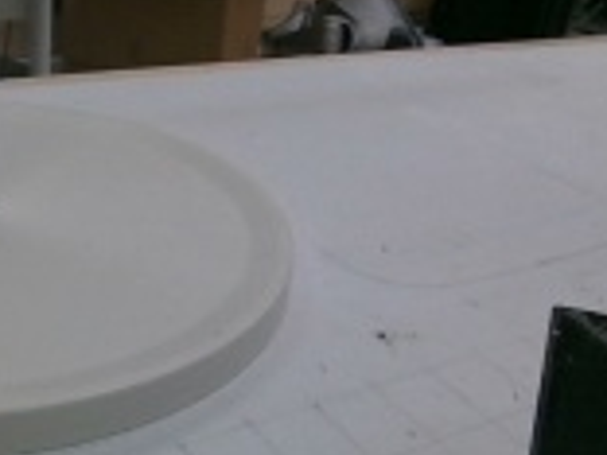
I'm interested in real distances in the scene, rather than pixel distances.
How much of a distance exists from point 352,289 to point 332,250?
2.6cm

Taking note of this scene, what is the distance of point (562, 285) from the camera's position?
1.006 feet

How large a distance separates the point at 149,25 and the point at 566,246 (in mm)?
2161

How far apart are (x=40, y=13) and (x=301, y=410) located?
6.417ft

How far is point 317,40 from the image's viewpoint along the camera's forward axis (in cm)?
272.5

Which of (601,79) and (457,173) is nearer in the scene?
(457,173)

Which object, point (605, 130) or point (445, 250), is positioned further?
point (605, 130)

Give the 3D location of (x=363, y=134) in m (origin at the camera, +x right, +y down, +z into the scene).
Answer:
(0.027, -0.044, 0.422)

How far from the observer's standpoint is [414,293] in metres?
0.284

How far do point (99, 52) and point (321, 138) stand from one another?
2.181m

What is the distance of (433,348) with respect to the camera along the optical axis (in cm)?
25.6

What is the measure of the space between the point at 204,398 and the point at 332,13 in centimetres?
261.4

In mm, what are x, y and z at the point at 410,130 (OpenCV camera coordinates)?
(50, -47, 436)

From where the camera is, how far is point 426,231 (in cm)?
33.0

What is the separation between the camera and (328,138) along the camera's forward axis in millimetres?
411

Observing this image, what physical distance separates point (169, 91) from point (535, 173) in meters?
0.181

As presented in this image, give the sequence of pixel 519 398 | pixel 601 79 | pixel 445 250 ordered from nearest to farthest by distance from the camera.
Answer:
pixel 519 398, pixel 445 250, pixel 601 79

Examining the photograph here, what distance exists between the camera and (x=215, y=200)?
29.7 cm

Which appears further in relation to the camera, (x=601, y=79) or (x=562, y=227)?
(x=601, y=79)

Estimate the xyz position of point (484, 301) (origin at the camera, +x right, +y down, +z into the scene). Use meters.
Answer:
(0.057, 0.024, 0.286)

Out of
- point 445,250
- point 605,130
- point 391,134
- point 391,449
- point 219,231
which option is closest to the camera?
point 391,449

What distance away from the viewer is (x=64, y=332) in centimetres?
21.1

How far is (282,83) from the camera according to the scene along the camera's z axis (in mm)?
482
